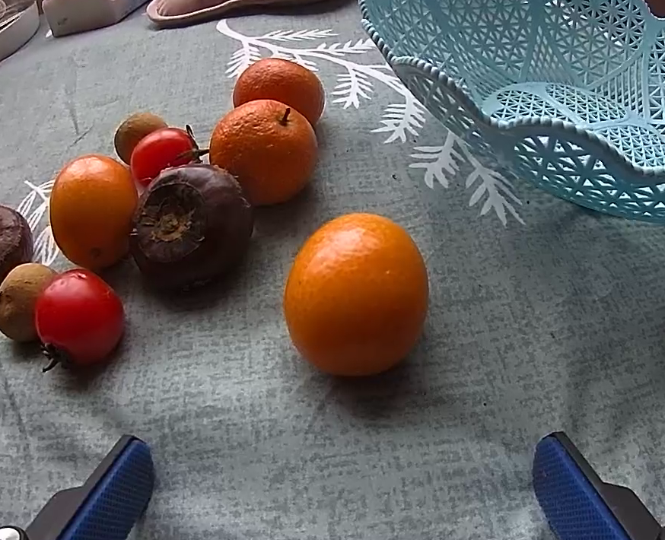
What's the depth to pixel (340, 55) (cm)? Answer: Maybe 25.6 centimeters.
What's the depth of pixel (217, 117) in this frame (cm)? Answer: 22.0 centimeters or so.
If you stretched a string from pixel (340, 55) straight to pixel (470, 51), how long would it be (cm)? Answer: Just about 7.6 centimeters.
